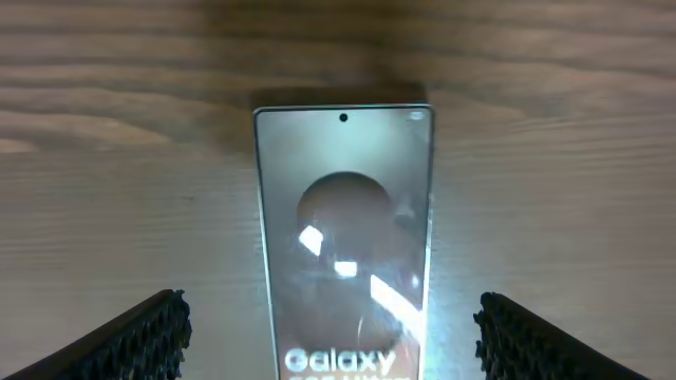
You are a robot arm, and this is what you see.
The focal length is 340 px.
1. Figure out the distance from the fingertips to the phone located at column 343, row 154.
7.2 centimeters
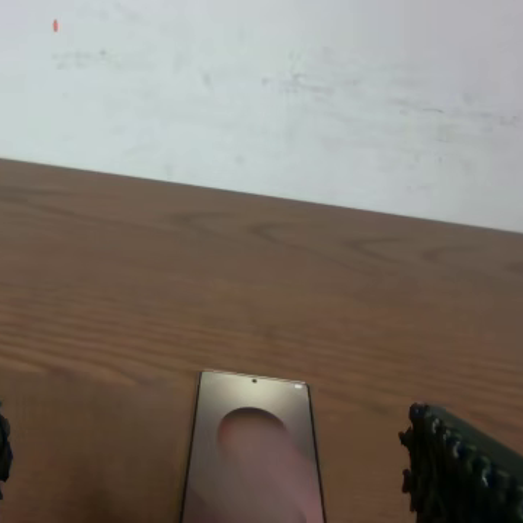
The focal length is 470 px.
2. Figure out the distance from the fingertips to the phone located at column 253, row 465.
20.1 centimeters
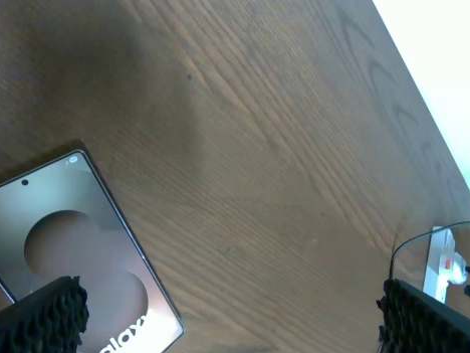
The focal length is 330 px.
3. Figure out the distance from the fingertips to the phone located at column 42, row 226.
15.8 centimeters
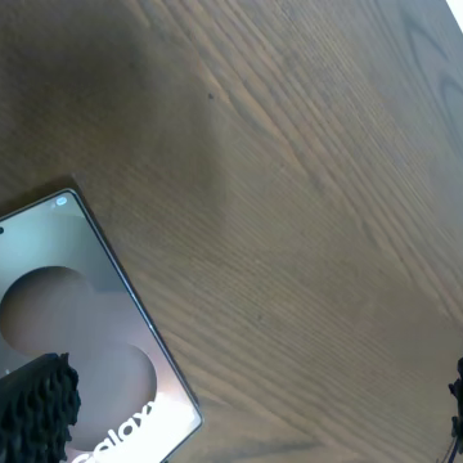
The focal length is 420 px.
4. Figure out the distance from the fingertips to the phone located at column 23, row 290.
15.9 centimeters
